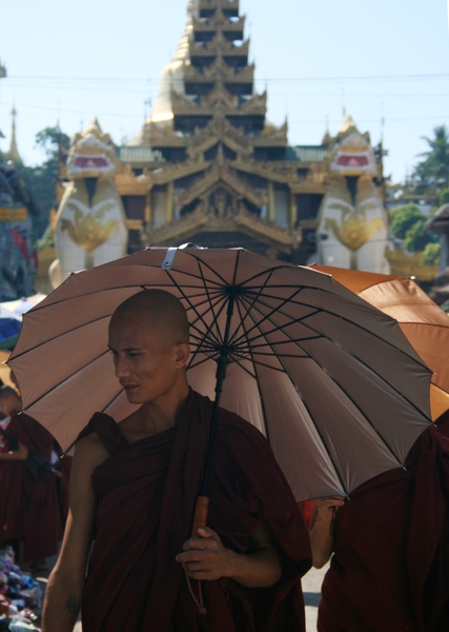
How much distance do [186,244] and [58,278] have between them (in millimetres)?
24951

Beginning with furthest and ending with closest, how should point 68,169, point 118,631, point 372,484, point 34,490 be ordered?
point 68,169
point 34,490
point 372,484
point 118,631

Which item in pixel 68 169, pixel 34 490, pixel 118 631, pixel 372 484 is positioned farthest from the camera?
pixel 68 169

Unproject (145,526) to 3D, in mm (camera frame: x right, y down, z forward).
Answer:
(-194, 515, 2215)

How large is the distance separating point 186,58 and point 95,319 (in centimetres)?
3807

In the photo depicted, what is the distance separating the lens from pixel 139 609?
2158 mm

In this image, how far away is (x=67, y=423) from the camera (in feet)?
9.05

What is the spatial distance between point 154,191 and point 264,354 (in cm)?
2763

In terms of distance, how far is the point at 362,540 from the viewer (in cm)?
327

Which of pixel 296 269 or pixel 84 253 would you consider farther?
pixel 84 253

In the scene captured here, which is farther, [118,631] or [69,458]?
[69,458]

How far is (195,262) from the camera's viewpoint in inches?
101

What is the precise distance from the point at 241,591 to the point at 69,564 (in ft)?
1.46

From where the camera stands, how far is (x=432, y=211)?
47562 millimetres

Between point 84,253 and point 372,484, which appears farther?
point 84,253

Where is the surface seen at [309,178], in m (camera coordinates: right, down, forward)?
(2.81, -4.53, 29.75)

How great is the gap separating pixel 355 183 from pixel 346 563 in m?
24.6

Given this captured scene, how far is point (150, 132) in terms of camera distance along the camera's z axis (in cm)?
3178

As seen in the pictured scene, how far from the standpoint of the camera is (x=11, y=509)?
22.7ft

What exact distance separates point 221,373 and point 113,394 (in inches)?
16.8

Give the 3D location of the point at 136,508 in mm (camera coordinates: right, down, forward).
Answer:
(-216, 470, 2209)

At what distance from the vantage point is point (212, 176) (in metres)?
28.5

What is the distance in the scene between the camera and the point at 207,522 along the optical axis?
223 cm
